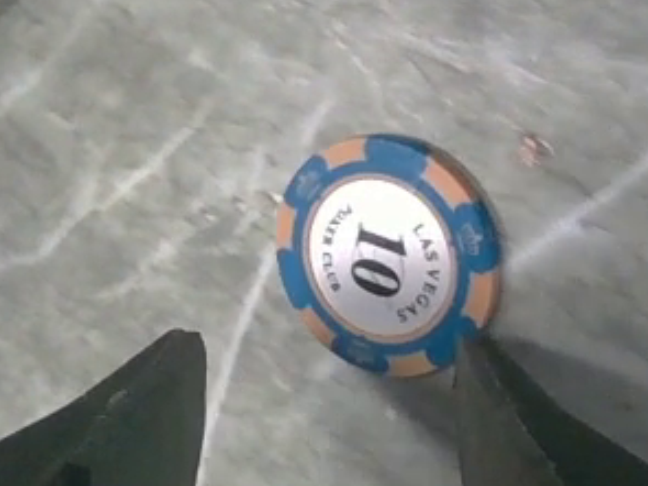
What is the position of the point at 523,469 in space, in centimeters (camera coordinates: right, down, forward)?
(1.9, 2.1, 8.9)

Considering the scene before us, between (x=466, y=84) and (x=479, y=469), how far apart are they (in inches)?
2.27

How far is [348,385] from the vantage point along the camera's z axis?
6.60 inches

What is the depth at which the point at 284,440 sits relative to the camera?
0.18 meters

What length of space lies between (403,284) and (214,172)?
0.04 meters

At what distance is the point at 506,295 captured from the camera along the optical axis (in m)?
0.15

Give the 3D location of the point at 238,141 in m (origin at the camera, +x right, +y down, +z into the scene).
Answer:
(-0.015, -0.018, 0.167)

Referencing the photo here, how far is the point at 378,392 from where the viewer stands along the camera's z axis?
16.4cm

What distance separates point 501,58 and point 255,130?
0.05 meters

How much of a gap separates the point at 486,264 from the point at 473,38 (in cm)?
3.4

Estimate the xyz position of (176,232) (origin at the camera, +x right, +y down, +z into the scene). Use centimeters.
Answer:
(-2.7, -0.2, 18.0)

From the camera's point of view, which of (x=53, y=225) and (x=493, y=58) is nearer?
(x=493, y=58)

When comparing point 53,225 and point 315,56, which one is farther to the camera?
point 53,225

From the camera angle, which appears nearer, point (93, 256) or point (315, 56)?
point (315, 56)

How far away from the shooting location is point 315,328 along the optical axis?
165 millimetres

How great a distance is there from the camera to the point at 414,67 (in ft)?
0.48

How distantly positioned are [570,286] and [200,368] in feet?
0.18

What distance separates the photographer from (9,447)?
0.323 ft

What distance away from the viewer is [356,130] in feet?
0.51

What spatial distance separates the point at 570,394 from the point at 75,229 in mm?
104

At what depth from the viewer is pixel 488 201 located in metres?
0.14
